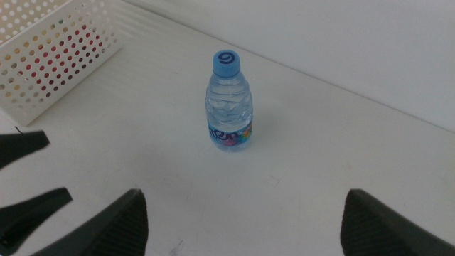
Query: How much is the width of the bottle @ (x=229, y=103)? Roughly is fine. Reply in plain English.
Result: I'd put it at 6 centimetres.
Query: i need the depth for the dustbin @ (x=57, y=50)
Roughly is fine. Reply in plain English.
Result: Somewhere near 49 centimetres.
